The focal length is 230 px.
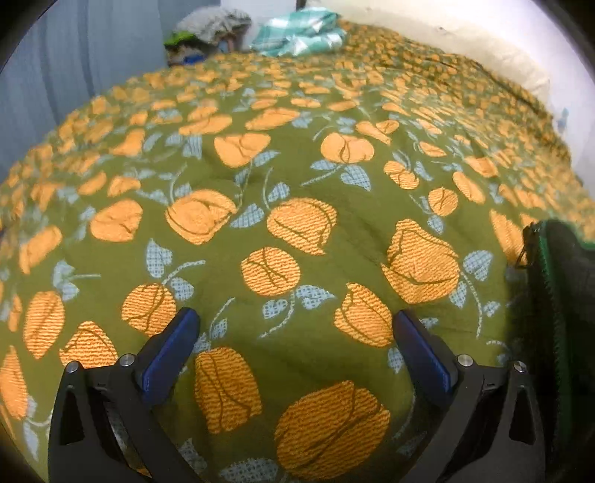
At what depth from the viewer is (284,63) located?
0.541 meters

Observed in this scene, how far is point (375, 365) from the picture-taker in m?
0.088

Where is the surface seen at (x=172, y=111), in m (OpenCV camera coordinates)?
(-0.169, -0.185, 0.235)

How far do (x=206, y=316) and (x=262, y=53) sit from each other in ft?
3.581

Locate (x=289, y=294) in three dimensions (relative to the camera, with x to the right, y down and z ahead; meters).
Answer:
(-0.003, 0.021, 0.105)

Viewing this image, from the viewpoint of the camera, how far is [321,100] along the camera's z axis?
0.247m

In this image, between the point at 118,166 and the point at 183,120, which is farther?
the point at 183,120

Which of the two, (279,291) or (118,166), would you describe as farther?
(118,166)

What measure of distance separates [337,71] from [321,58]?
32.8 cm

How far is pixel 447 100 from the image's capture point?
1.452 feet

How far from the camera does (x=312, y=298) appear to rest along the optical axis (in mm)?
104

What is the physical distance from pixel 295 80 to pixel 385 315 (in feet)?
1.378

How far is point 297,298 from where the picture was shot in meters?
0.104

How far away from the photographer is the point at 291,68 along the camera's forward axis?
457 mm

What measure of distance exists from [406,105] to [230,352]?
392 mm

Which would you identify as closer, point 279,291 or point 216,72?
point 279,291

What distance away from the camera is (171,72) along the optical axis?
55.0 cm
